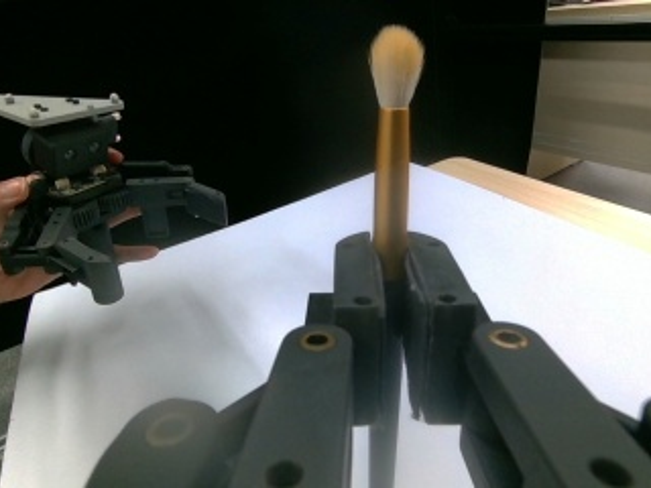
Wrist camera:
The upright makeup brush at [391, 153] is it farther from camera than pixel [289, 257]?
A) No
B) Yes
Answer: A
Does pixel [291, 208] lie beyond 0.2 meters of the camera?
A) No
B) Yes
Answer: B
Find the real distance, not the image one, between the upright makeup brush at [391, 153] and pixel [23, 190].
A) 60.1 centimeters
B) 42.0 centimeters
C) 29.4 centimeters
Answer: C
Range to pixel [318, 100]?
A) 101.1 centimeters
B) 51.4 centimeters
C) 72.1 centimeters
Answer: A
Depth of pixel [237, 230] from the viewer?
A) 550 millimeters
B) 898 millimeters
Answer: A
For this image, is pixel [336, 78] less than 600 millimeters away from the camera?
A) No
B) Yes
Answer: A
